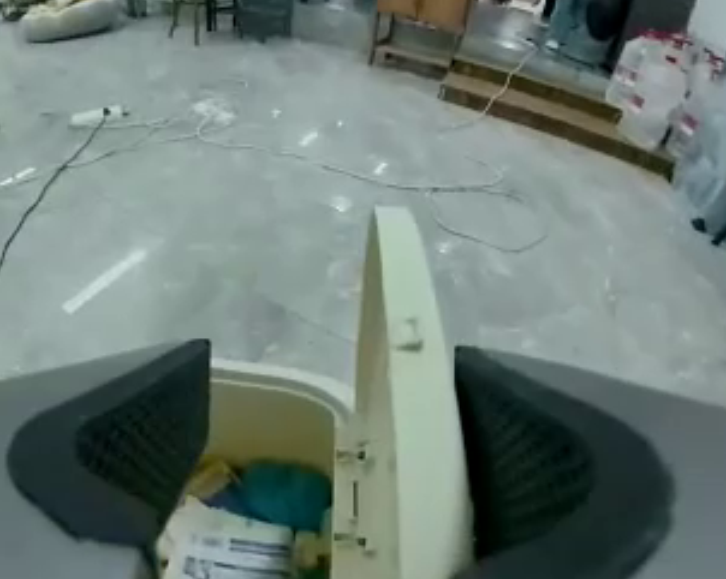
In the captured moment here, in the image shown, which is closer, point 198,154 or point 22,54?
point 198,154

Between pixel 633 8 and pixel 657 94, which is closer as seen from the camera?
pixel 657 94

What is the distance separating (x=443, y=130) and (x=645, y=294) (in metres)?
1.105

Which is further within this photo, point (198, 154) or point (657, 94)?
point (657, 94)

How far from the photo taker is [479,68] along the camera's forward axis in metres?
1.948

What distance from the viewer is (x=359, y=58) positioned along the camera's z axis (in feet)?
7.449

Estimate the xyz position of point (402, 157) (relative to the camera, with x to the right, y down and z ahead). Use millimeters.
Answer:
(166, -521, 1385)

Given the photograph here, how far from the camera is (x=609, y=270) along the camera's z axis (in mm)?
1115

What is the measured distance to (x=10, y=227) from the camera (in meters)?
0.806

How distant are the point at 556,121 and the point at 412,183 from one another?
3.783 ft

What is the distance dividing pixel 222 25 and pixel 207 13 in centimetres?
31.9

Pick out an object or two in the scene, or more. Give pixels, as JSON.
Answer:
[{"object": "lid", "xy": [400, 462]}]

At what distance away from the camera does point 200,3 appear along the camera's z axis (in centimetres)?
208.6

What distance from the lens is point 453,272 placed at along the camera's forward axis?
1.014m

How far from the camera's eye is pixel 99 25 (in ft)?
6.796

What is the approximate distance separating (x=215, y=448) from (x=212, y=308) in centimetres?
39.9

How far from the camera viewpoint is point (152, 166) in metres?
1.100

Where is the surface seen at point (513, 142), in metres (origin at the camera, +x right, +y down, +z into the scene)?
(0.761, -0.687, 1.632)
